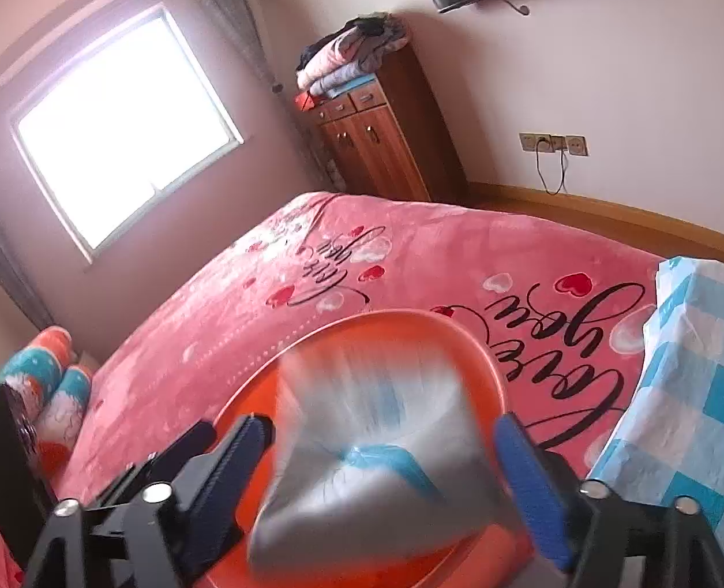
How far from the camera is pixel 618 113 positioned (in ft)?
3.142

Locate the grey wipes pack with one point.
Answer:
[378, 481]

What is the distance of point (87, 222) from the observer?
6.550 feet

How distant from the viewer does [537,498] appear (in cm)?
7.6

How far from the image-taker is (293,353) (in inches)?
10.31

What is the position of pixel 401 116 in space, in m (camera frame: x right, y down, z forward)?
(0.189, -0.920, 1.669)

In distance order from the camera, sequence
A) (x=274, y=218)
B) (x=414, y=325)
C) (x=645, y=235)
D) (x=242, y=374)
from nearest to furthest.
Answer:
(x=414, y=325)
(x=242, y=374)
(x=645, y=235)
(x=274, y=218)

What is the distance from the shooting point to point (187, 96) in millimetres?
2124

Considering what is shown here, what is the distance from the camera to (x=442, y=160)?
1877mm

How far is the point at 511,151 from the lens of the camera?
1.568 metres

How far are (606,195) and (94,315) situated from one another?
3218 mm

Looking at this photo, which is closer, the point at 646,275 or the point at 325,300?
the point at 646,275

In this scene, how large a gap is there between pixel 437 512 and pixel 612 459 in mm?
184

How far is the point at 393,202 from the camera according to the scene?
3.416ft

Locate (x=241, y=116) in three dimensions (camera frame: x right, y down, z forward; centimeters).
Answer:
(-88.8, -130.7, 227.0)

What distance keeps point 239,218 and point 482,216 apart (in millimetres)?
2139

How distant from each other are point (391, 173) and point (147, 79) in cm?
198.4

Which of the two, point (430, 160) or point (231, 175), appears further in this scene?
point (231, 175)
